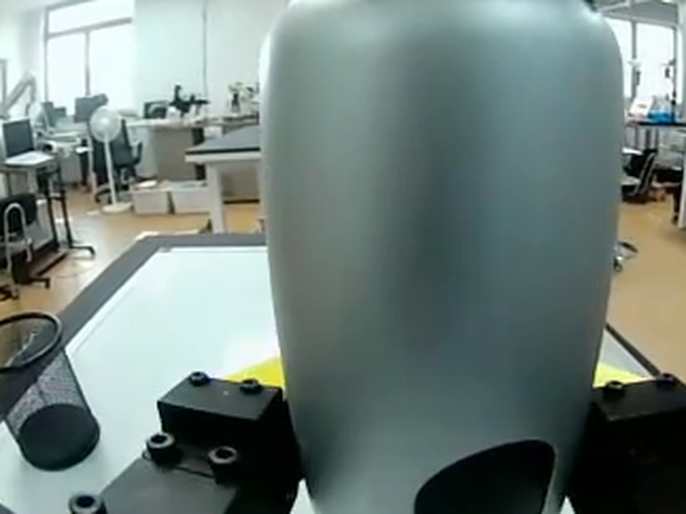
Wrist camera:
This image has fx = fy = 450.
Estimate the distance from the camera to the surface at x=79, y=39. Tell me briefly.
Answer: Approximately 4.76 m.
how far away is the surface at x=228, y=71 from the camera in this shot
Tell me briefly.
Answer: Estimated at 4.88 m.
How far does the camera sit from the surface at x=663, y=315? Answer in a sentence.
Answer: Its depth is about 1.69 m.
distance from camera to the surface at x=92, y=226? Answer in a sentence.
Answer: It's about 3.50 m away.
